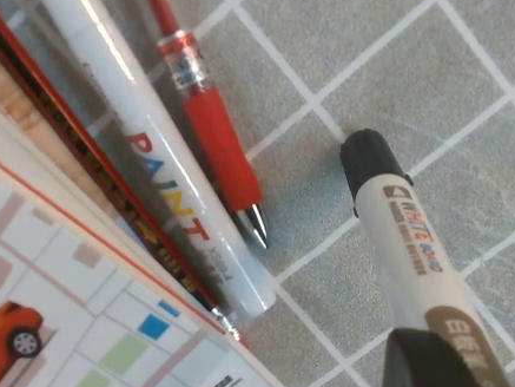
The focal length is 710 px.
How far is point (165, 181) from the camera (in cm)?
21.5
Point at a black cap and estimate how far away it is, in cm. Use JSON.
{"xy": [367, 157], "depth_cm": 19.0}
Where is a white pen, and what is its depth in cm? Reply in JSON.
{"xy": [84, 21], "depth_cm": 20.4}
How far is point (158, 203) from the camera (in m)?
0.228
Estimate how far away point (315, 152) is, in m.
0.225
